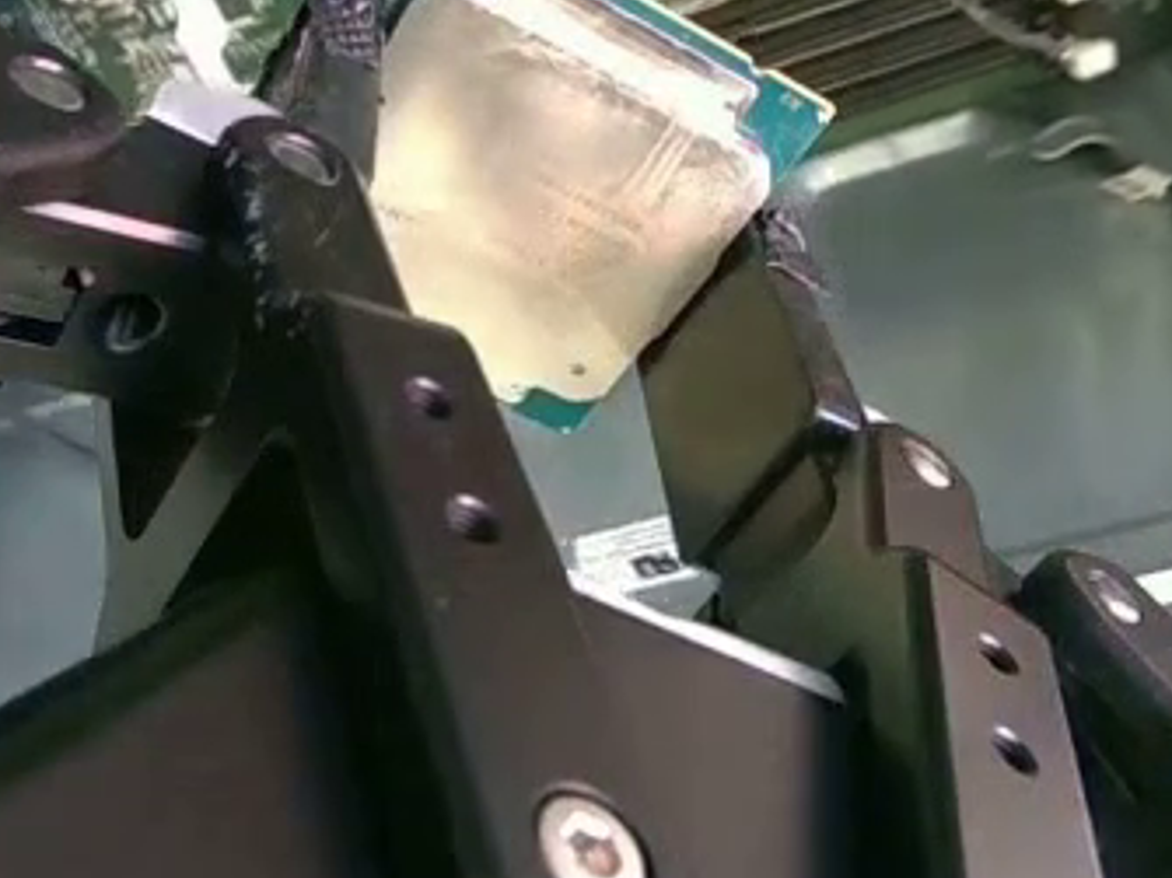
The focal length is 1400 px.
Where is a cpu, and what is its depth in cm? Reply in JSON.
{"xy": [561, 183], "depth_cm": 14.3}
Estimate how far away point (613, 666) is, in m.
0.08
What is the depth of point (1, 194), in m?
0.09
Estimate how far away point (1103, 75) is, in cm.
32.1
